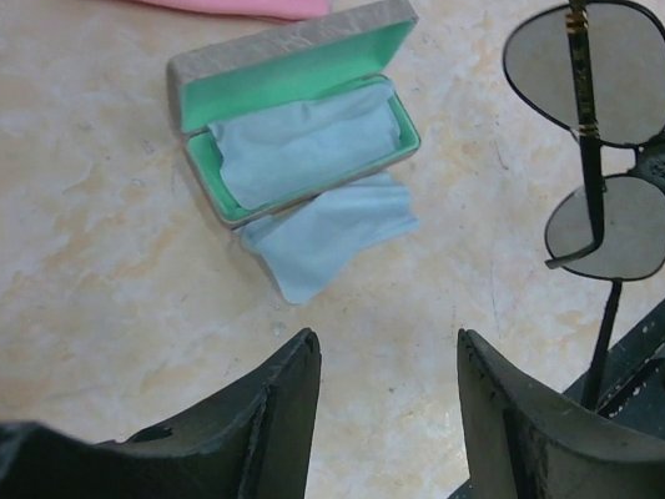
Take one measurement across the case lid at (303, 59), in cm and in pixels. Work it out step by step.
True span ~ 16.0 cm
Endpoints: (169, 98), (410, 29)
Apparent span = sqrt((410 - 169)**2 + (98 - 29)**2) = 251 px
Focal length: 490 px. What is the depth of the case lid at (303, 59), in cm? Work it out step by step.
Depth = focal length * true span / apparent span = 490 * 16.0 / 251 = 31.2 cm
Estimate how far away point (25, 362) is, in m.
0.272
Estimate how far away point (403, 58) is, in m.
0.400
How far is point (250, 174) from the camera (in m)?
0.329
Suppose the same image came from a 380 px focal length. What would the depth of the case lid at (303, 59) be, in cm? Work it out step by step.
Depth = focal length * true span / apparent span = 380 * 16.0 / 251 = 24.2 cm
